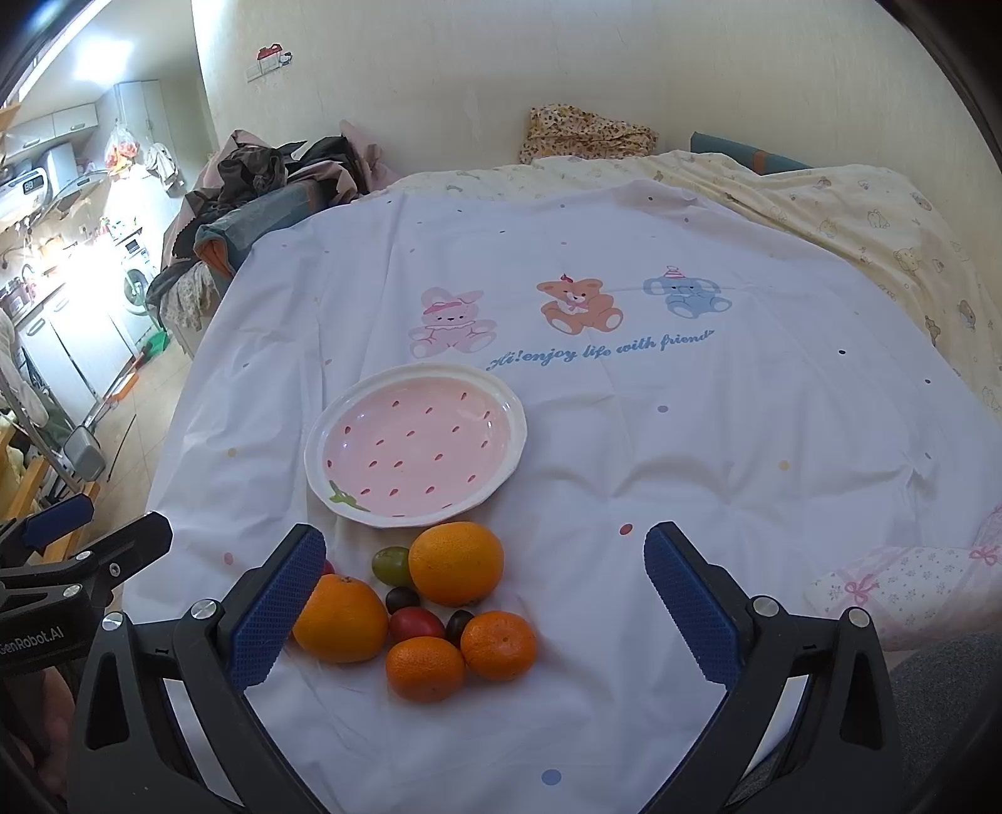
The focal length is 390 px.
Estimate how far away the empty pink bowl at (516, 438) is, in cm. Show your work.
True size ≈ 19.7 cm
Edges: (304, 463), (527, 429)
Size in pixels = √((527 − 304)² + (463 − 429)²) = 226 px
Depth = focal length × true size / size in pixels = 390 × 19.7 / 226 = 34.0 cm
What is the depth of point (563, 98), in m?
1.246
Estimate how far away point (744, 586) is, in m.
0.197
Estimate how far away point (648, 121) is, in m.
1.303
